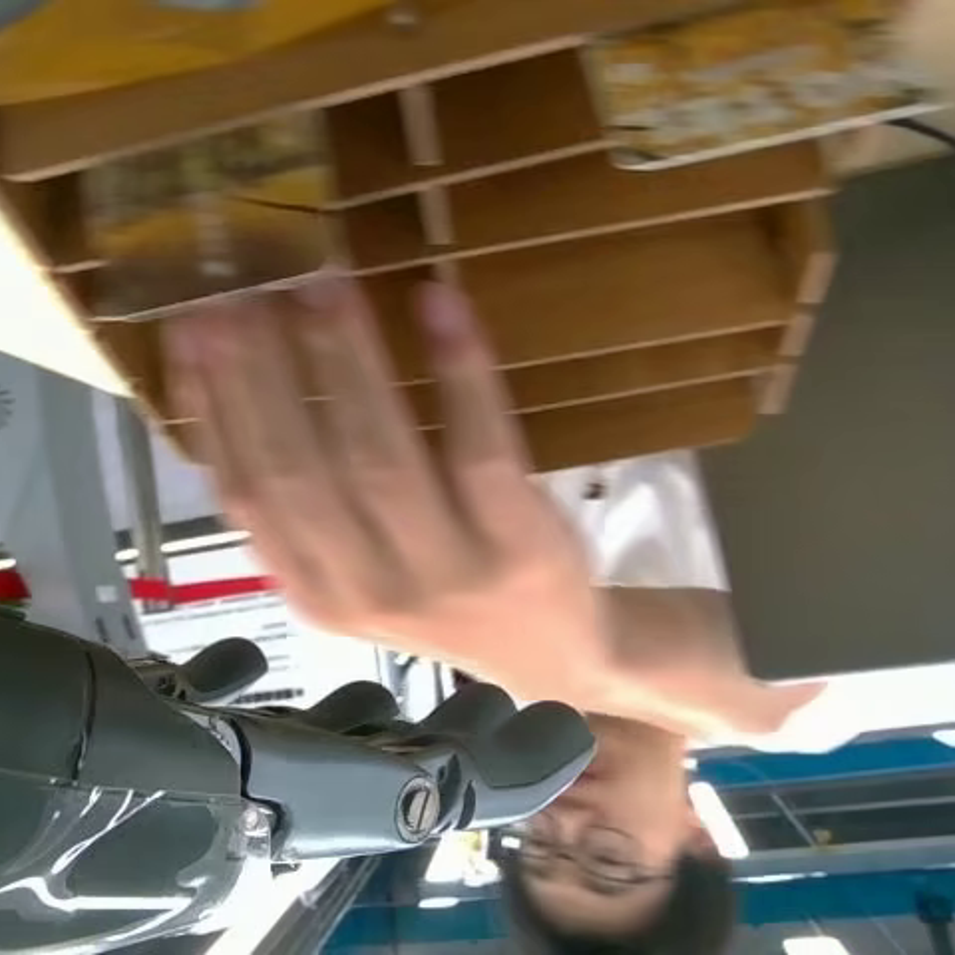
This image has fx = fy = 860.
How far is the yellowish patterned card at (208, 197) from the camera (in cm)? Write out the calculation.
Real size ≈ 3.8 cm
Edges: (194, 140), (233, 290)
Size in pixels = √((233 − 194)² + (290 − 140)²) = 155 px
Depth = focal length × real size ÷ size in pixels = 860 × 3.8 ÷ 155 = 21.1 cm
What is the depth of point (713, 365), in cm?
29.4
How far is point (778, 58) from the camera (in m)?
0.17
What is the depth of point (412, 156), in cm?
21.7
